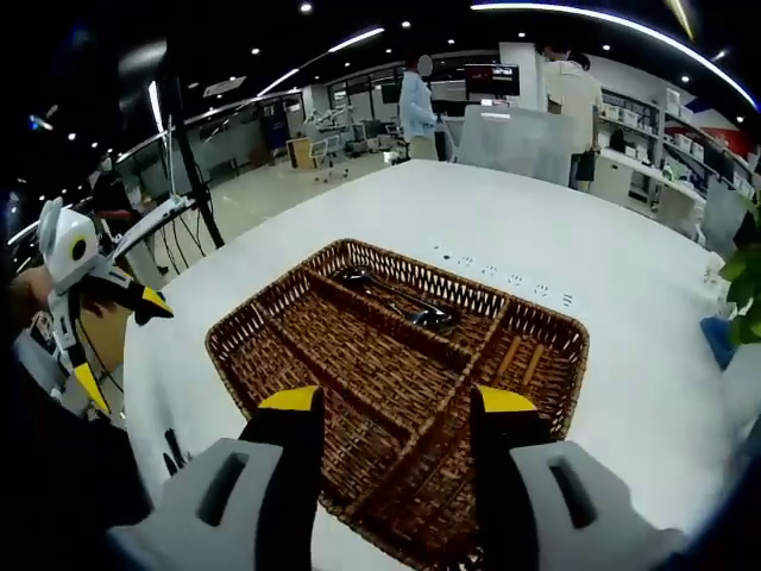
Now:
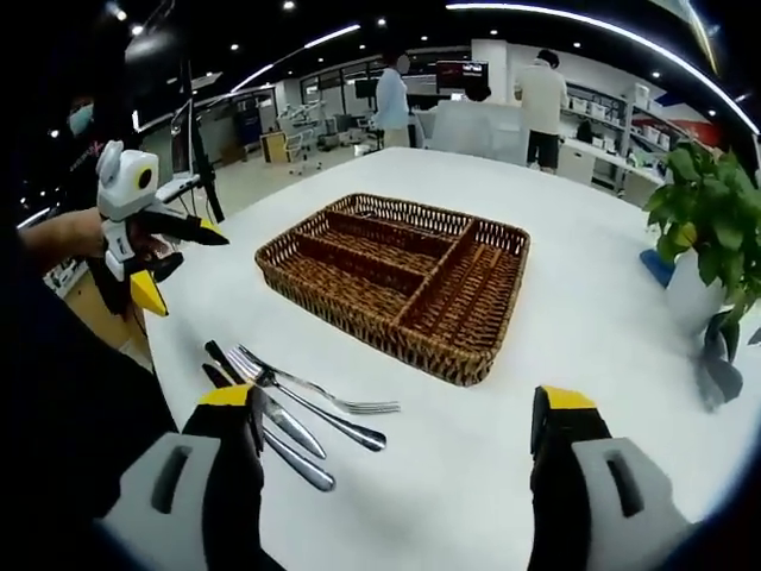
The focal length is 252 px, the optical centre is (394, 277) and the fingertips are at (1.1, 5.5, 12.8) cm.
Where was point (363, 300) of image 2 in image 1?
[328, 429]
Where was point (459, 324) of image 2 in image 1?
[458, 487]
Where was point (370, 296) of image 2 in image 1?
[338, 425]
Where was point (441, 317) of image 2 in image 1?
[433, 474]
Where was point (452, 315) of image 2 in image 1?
[449, 473]
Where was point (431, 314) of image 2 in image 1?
[419, 470]
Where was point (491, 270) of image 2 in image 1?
[525, 386]
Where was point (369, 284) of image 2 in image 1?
[340, 404]
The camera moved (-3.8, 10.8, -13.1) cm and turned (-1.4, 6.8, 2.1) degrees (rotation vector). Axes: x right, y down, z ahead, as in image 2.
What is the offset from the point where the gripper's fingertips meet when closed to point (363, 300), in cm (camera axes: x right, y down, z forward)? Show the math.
In image 1: (328, 429)
Lens distortion: too large to triangulate
Depth ≈ 32.1 cm
Right of the camera = (x - centre x) * depth / focal length = (363 - 394) * 32.1 / 252 = -3.9 cm
Down from the camera = (y - centre y) * depth / focal length = (300 - 277) * 32.1 / 252 = 2.9 cm
Offset = (right, down, depth) - fingertips = (-3.9, 2.9, 32.1) - (1.1, 5.5, 12.8) = (-5.0, -2.6, 19.3) cm
Is that point where the fingertips would close? no
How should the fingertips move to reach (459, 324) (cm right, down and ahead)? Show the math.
In image 1: (458, 487)
Lens distortion: too large to triangulate
Depth ≈ 28.2 cm
Right of the camera ≈ 7.6 cm
Down from the camera ≈ 5.5 cm
Offset = (right, down, depth) - fingertips = (7.6, 5.5, 28.2) - (1.1, 5.5, 12.8) = (6.5, 0.0, 15.4) cm
Is that point where the fingertips would close? no
